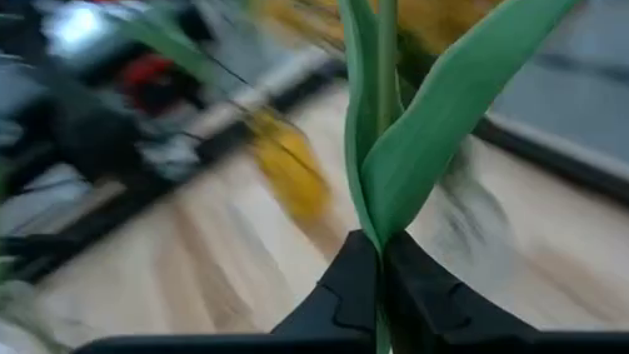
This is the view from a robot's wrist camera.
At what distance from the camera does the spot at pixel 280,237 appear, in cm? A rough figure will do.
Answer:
~48 cm
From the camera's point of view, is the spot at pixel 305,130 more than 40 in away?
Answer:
no
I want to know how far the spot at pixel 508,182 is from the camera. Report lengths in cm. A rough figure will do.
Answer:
~40 cm
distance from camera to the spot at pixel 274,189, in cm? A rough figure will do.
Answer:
~49 cm
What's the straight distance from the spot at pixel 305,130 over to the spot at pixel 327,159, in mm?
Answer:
~95 mm
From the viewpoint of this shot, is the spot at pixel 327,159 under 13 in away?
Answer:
no
